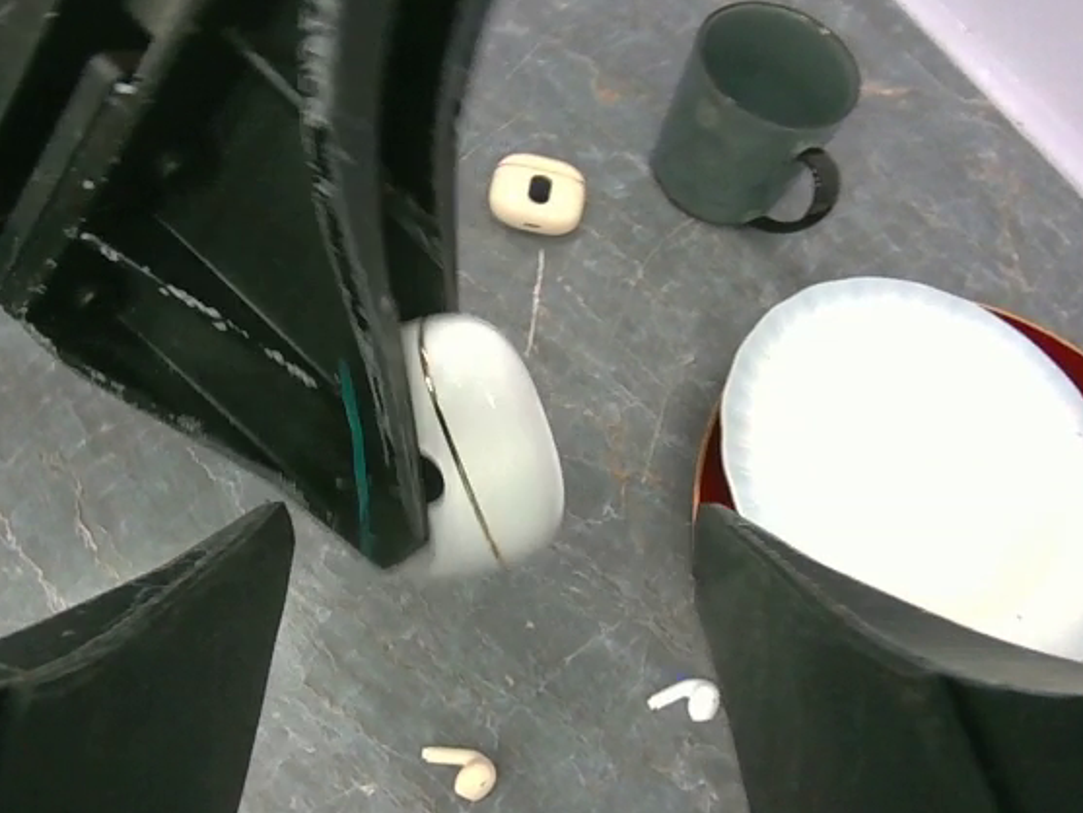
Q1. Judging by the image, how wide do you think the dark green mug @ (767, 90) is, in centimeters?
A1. ~8.3 centimeters

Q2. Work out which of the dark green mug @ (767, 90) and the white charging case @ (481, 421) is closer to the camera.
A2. the white charging case

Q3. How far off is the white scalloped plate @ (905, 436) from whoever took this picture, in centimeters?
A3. ~39.5 centimeters

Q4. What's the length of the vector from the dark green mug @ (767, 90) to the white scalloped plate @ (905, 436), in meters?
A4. ~0.215 meters

